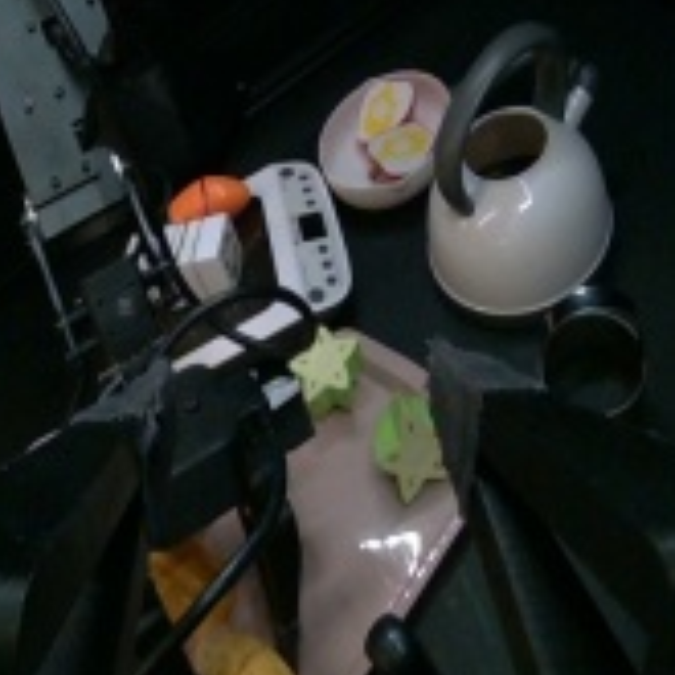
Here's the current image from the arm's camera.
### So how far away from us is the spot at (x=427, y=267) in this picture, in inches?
Around 19.6in.

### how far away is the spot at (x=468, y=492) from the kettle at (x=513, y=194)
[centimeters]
Just about 31.4cm.

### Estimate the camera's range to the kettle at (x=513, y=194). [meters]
Its depth is about 0.420m.

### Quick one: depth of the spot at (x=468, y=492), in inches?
Roughly 5.2in.

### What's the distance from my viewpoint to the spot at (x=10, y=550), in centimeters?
Around 7.5cm.

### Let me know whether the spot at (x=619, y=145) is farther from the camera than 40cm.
yes

